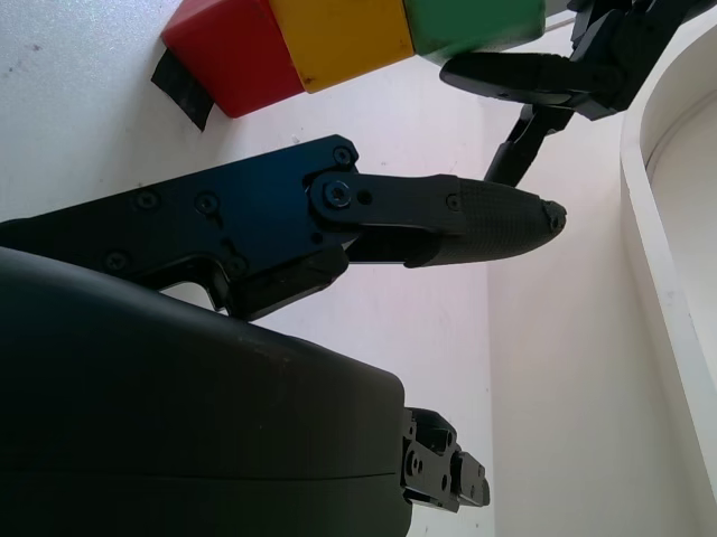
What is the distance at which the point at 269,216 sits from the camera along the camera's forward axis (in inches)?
3.37

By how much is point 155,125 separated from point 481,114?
32.32 inches

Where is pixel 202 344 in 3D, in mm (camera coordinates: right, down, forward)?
(-23, 10, 61)

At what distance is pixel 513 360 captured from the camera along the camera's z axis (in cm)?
70.6

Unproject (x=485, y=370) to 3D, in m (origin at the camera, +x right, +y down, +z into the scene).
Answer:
(0.161, 0.139, 0.604)

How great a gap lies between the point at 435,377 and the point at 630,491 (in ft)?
1.129

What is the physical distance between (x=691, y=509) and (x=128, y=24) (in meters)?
0.705

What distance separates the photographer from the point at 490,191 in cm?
10.7

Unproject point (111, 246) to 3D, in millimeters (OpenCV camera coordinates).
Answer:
(-42, -4, 72)

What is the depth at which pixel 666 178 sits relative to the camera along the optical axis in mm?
843

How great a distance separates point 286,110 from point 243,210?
0.203 m

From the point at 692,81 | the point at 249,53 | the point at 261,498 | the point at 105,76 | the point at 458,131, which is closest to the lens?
the point at 261,498

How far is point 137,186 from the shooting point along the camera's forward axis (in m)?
0.167

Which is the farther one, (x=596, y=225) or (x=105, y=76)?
(x=596, y=225)

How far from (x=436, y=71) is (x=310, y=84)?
0.473 meters

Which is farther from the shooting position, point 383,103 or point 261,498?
point 383,103

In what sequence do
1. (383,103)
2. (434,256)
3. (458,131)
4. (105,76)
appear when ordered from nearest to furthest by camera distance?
(434,256)
(105,76)
(383,103)
(458,131)

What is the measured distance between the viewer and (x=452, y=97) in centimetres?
67.4

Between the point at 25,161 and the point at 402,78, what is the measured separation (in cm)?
41.0

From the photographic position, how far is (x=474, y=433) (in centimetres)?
51.4

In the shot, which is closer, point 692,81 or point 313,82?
point 313,82

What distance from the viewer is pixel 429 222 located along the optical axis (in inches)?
3.85

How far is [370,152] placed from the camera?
1.214ft
